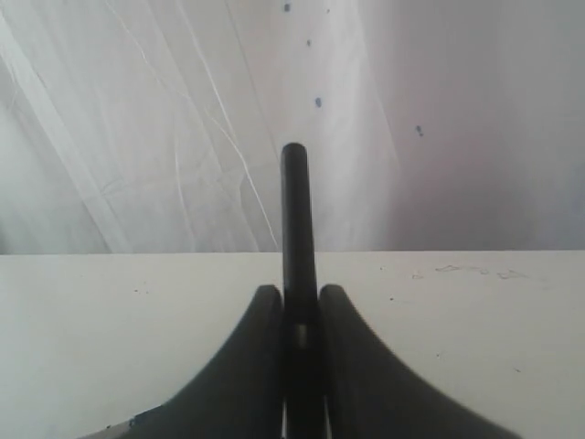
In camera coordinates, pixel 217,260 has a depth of 556 millimetres.
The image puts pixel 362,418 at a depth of 62 millimetres.
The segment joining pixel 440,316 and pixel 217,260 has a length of 292 millimetres.
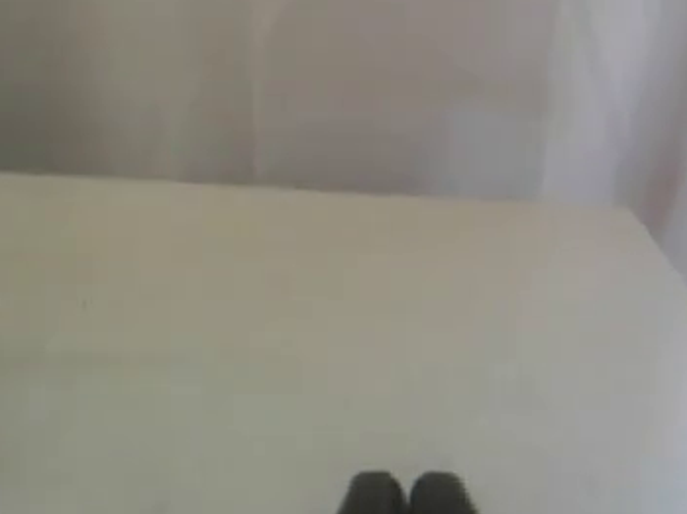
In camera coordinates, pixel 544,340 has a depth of 562 millimetres.
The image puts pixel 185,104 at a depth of 804 millimetres.
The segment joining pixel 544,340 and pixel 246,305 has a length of 178 millimetres.
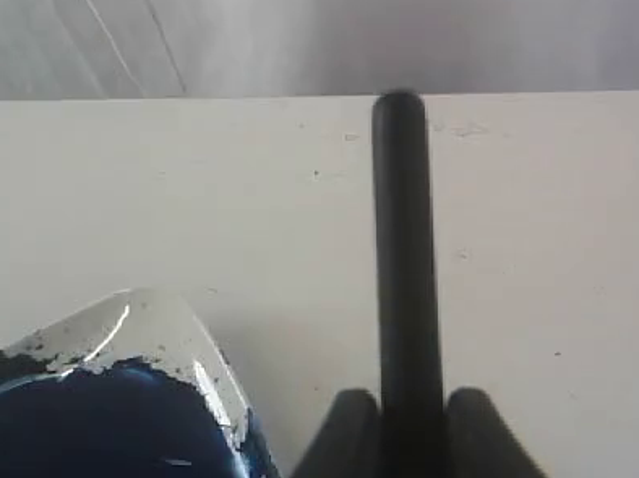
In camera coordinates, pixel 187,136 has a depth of 540 millimetres.
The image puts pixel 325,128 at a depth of 510 millimetres.
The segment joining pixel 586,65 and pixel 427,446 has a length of 512 millimetres.
